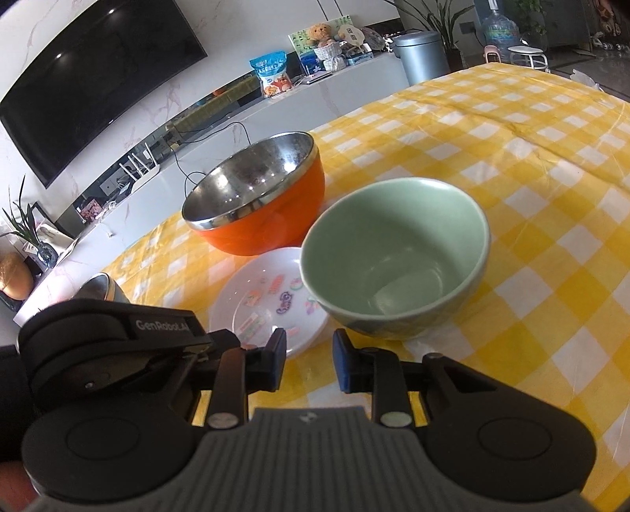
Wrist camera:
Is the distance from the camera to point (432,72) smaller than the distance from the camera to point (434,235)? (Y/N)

N.

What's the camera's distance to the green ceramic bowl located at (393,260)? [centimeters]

About 17.2 cm.

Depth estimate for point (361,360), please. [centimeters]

About 9.4 cm.

